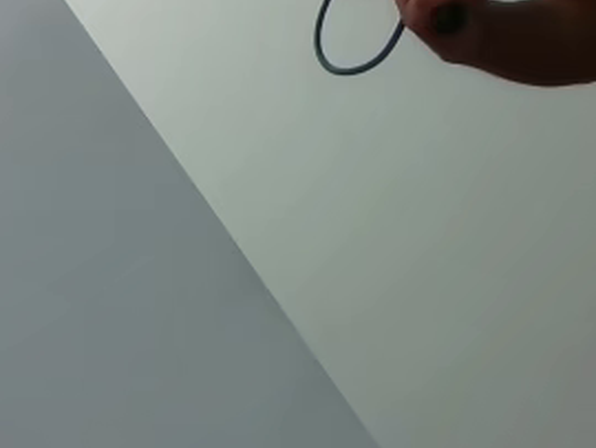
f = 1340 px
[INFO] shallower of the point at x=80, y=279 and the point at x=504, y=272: the point at x=80, y=279
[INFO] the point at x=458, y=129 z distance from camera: 2.24 m
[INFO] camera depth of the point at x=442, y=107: 2.24 m
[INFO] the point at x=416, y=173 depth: 2.23 m
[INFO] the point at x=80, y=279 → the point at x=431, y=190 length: 1.46 m
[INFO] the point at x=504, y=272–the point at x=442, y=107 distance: 0.29 m
